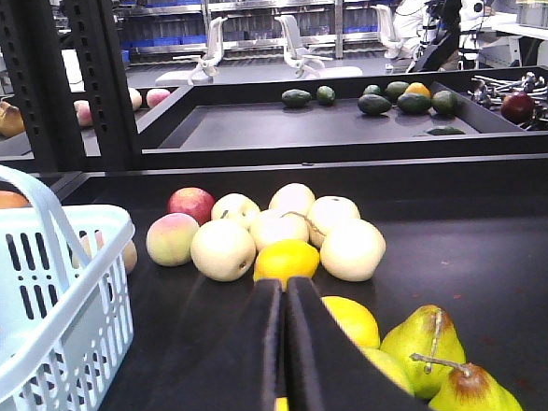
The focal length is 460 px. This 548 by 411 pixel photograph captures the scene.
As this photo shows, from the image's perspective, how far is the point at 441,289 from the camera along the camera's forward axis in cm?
57.8

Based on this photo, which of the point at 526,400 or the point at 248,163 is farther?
the point at 248,163

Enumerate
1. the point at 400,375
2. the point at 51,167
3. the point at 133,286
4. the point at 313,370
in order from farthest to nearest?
the point at 51,167 > the point at 133,286 > the point at 400,375 > the point at 313,370

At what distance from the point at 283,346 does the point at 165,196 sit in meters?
0.767

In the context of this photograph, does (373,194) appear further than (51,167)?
No

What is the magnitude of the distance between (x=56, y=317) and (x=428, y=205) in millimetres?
632

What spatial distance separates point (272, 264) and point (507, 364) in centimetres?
27.1

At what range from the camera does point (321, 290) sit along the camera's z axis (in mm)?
594

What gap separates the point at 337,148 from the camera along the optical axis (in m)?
0.899

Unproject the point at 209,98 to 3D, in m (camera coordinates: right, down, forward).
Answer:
(-0.225, -0.372, 1.603)

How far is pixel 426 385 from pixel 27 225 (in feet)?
1.417

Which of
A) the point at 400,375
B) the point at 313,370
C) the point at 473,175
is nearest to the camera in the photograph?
the point at 313,370

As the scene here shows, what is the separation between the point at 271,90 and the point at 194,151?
73.9 cm

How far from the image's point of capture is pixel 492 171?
2.582 ft

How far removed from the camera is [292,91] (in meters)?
1.490

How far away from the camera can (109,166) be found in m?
0.873

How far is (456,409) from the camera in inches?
13.40

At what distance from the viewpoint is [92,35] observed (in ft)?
2.527

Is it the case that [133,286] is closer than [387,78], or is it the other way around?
[133,286]

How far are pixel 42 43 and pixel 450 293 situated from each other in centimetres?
78.9

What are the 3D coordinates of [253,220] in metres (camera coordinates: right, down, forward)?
(-0.030, 0.023, 0.673)

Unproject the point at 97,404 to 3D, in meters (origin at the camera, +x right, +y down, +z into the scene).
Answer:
(-0.162, 0.184, 0.435)

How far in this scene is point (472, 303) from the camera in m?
0.549
